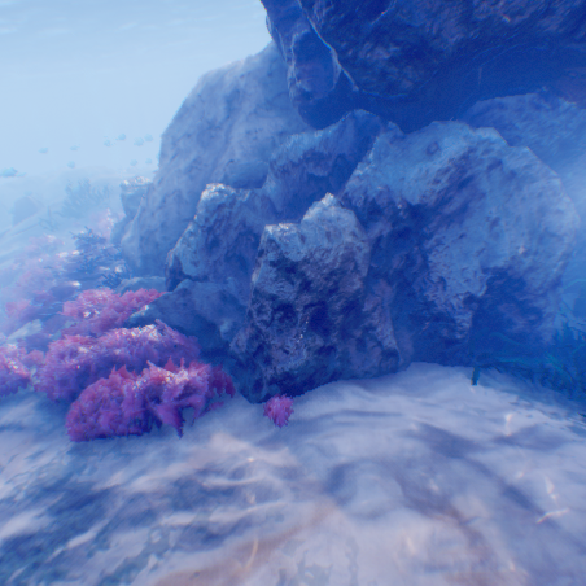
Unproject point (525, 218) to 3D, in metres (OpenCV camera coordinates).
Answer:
(3.81, -1.20, 6.86)

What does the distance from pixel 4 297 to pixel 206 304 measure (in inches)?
508

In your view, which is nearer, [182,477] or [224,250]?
[182,477]

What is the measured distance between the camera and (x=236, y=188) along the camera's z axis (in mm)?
8257

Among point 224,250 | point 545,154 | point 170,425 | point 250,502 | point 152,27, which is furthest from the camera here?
point 152,27

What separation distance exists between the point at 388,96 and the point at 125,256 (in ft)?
25.9

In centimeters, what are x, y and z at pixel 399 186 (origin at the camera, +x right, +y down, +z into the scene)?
(166, -165, 653)

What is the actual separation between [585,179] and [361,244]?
5377 millimetres

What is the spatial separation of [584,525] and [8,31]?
4193 cm

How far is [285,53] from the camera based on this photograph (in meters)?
7.56

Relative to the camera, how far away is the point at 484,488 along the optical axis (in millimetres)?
3974

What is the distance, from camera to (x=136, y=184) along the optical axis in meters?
13.1

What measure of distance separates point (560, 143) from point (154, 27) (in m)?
40.8

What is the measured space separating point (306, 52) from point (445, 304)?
4.85 metres

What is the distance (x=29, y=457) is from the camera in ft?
17.1

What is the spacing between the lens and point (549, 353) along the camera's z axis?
731 cm

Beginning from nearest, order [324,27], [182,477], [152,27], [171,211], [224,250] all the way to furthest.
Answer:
[182,477] → [324,27] → [224,250] → [171,211] → [152,27]

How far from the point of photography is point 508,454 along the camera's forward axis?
4504mm

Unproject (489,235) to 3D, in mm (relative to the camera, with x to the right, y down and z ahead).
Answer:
(3140, -905, 6686)

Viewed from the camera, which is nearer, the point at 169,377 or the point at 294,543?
the point at 294,543

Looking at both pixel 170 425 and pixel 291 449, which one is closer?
pixel 291 449

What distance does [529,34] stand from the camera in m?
5.11

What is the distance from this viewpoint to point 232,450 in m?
4.66
